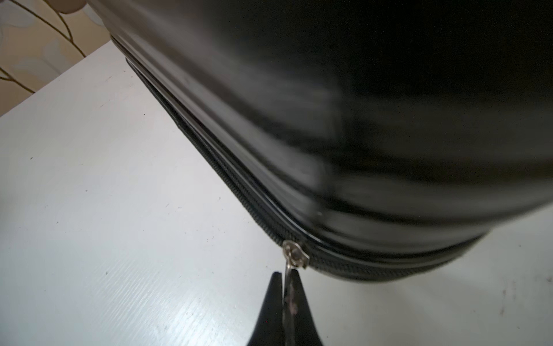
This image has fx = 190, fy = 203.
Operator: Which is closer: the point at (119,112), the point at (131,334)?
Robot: point at (131,334)
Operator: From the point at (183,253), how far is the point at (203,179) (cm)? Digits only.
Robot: 8.1
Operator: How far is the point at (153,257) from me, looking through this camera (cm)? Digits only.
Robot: 20.4
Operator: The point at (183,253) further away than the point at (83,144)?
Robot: No.
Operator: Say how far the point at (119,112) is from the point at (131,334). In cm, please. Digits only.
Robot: 31.3
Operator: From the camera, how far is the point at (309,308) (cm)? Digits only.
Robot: 7.3
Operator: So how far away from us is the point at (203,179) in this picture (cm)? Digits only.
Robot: 24.0
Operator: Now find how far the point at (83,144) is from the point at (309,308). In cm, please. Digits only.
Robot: 40.6
